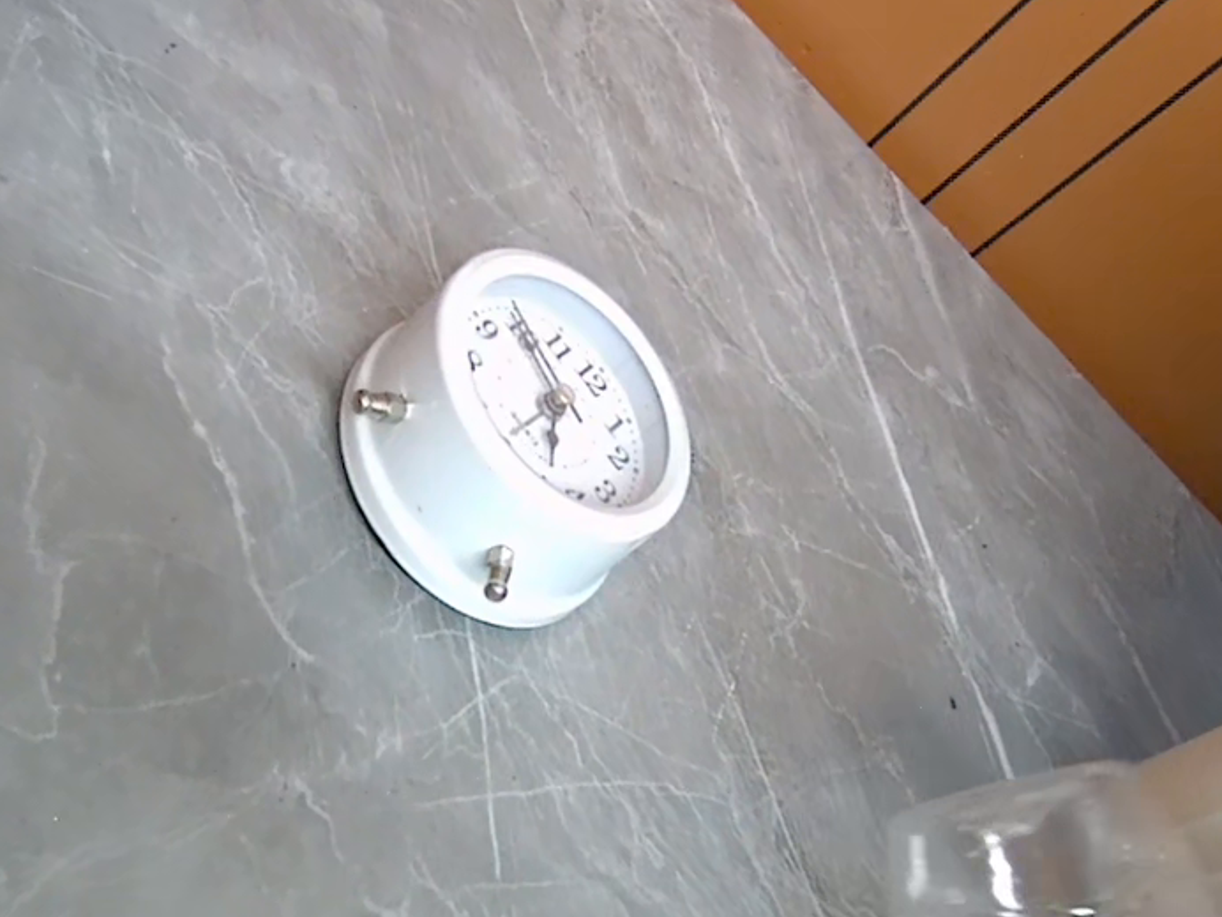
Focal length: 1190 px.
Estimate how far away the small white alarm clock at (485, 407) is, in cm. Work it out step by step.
Real size: about 7.5 cm
Edges: (407, 318), (619, 559)
Apparent size = sqrt((619 - 407)^2 + (559 - 318)^2) = 321 px
Distance from the camera = focal length * real size / apparent size = 1190 * 7.5 / 321 = 27.8 cm
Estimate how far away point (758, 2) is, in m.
0.557
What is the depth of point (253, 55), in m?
0.357
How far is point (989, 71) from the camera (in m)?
0.535
